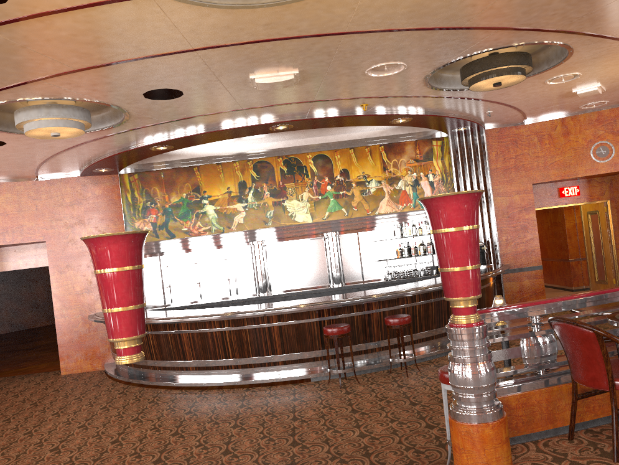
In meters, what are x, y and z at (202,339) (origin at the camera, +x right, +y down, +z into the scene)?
(-1.50, 1.50, 7.72)

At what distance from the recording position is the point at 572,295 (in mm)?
3741

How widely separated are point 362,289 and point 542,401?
6649 millimetres

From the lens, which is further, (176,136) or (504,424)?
(176,136)

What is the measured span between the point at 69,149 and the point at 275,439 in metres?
5.22

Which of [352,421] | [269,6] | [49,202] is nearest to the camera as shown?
[269,6]

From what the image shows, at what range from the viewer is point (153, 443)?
560cm

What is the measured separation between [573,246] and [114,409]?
10530mm

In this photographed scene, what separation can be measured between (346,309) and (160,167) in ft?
16.0

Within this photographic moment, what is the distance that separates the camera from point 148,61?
4921 mm

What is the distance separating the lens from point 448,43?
5.38 m

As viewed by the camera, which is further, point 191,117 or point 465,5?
point 191,117

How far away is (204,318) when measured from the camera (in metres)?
7.38

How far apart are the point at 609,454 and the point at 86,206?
361 inches

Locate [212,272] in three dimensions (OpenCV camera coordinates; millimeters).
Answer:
(-1863, 777, 10582)

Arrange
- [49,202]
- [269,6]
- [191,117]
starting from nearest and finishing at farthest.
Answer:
1. [269,6]
2. [191,117]
3. [49,202]

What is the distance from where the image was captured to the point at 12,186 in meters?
9.84

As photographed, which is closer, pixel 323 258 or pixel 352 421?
pixel 352 421

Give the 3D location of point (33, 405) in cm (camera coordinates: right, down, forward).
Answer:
(-396, 248, 787)

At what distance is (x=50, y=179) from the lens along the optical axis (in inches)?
396

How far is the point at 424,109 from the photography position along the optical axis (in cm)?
818

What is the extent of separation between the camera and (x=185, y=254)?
34.7ft

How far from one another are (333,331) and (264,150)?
15.2 feet
